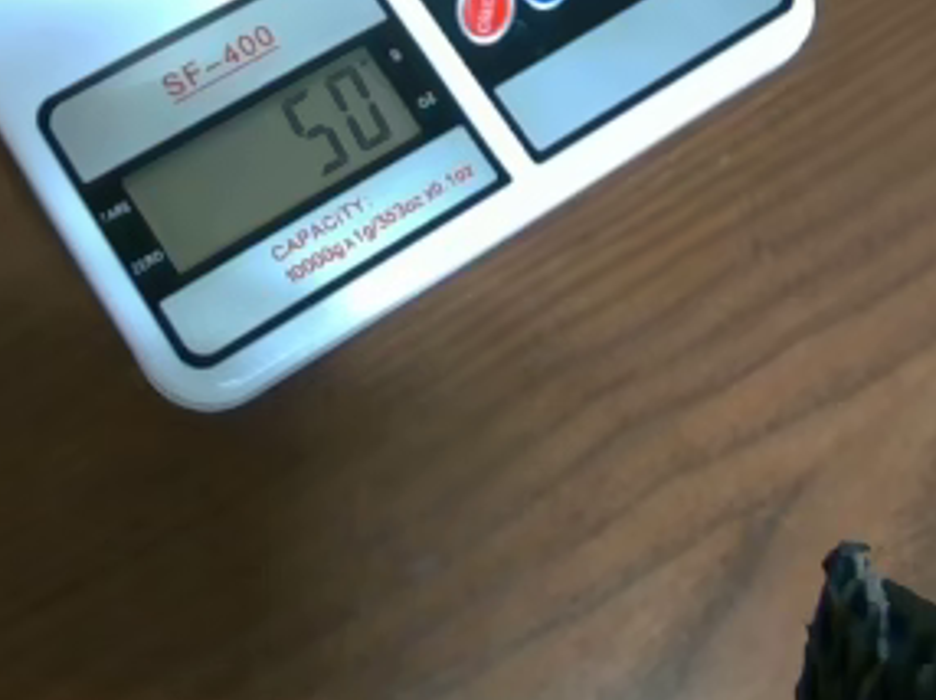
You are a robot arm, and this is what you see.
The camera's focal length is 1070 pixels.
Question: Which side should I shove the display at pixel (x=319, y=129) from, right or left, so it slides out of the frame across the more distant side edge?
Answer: left

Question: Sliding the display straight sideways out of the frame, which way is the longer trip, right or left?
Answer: right

